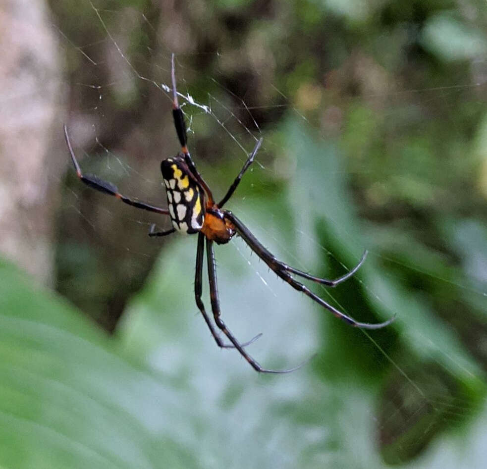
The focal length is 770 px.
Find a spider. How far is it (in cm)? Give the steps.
Location: (212, 230)
Edge pixels: (64, 126), (356, 326)
Span in pixels = sqrt((356 - 64)^2 + (326 - 126)^2) = 354 px
Real span ≈ 5.7 cm
Distance from the camera = focal length * real span / span in pixels = 770 * 5.7 / 354 = 12.4 cm
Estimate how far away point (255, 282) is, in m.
0.141
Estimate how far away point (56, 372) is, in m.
0.101
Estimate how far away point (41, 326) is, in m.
0.107
